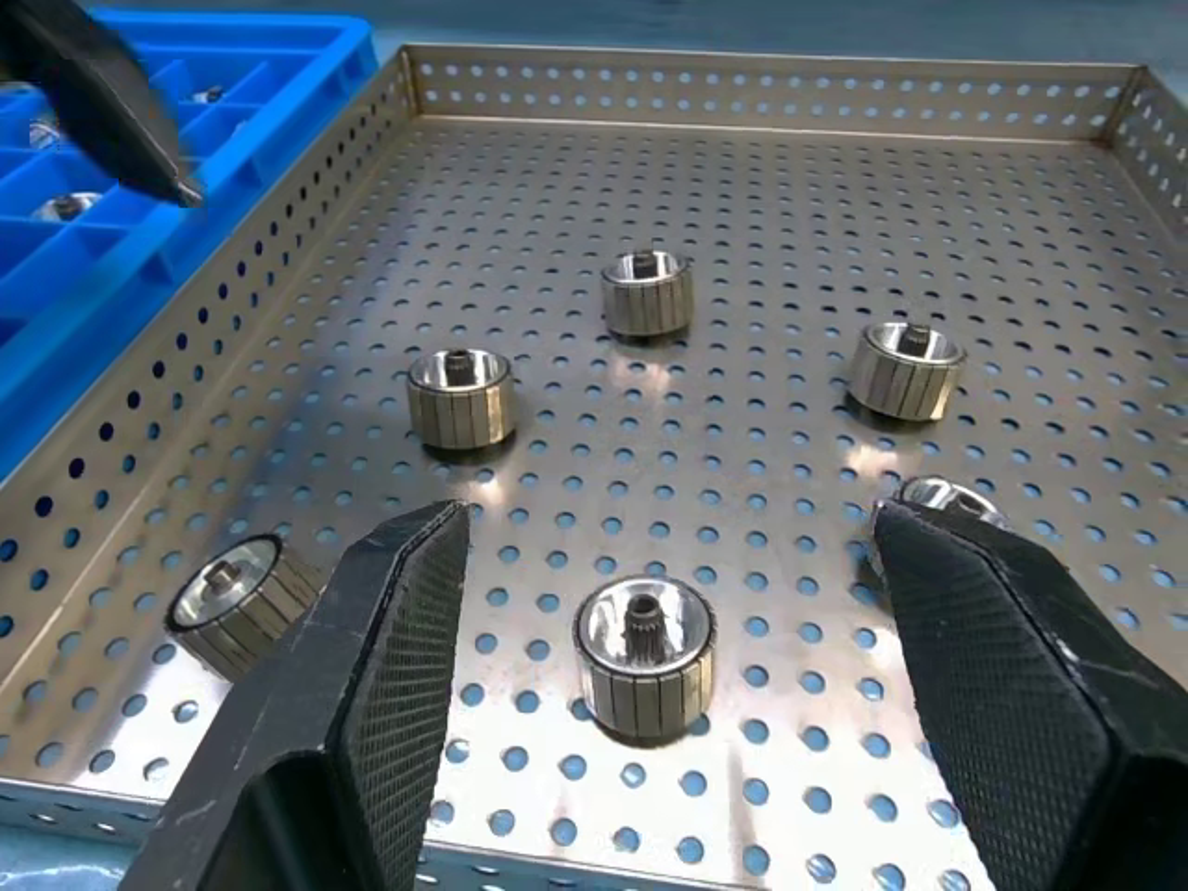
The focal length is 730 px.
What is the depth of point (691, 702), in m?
0.181
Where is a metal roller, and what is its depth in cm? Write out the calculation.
Pixel: (645, 632)
Opposite edges: (645, 576), (645, 741)
Size in the image = 741 - 576 = 165 px
Actual size ~ 4.2 cm
Depth = focal length * actual size / size in the image = 730 * 4.2 / 165 = 18.6 cm
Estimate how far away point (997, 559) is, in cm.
7.7
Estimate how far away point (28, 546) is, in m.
0.208
